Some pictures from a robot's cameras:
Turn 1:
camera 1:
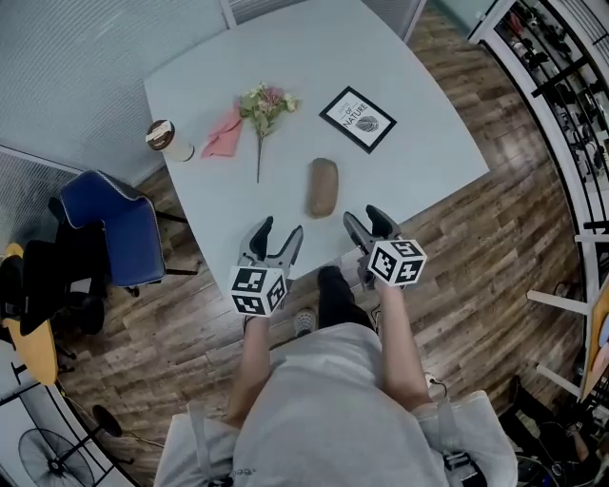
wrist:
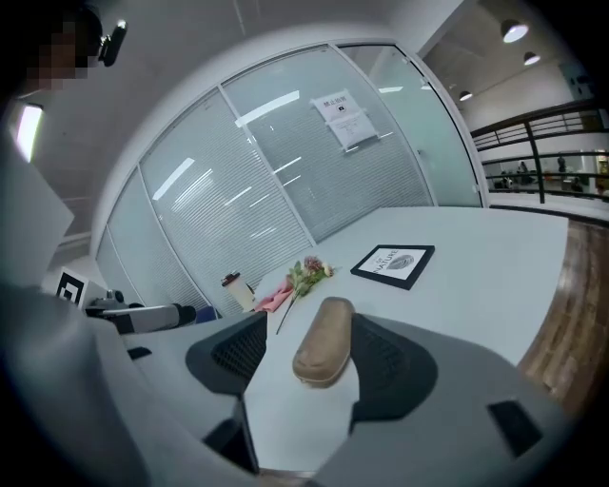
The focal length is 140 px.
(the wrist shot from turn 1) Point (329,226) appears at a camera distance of 39.8 inches.
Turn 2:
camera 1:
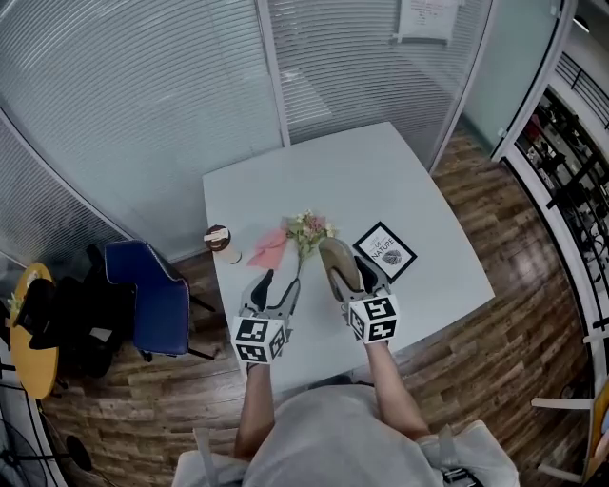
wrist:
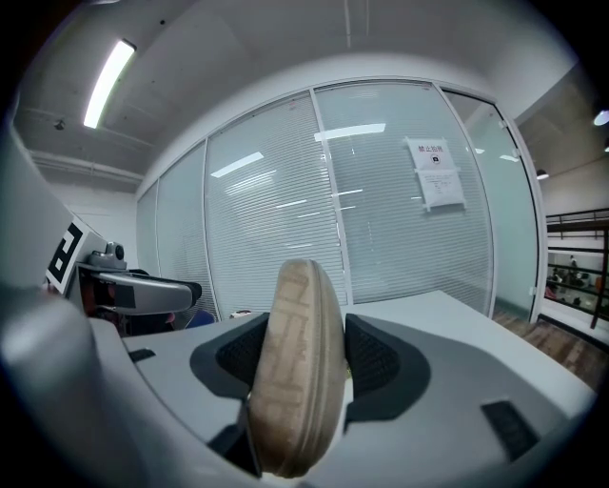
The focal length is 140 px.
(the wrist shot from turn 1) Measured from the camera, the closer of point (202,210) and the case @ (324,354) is the case @ (324,354).
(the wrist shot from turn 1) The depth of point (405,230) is 18.5 inches.
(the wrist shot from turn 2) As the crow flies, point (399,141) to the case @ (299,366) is 44.7 inches.
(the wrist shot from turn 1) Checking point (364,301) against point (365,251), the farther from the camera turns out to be point (365,251).
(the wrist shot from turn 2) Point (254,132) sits 37.5 inches from the camera.
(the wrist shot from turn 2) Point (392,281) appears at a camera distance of 29.5 inches.
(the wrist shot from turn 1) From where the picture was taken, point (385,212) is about 31.1 inches away.
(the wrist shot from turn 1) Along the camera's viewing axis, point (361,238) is 25.4 inches out.
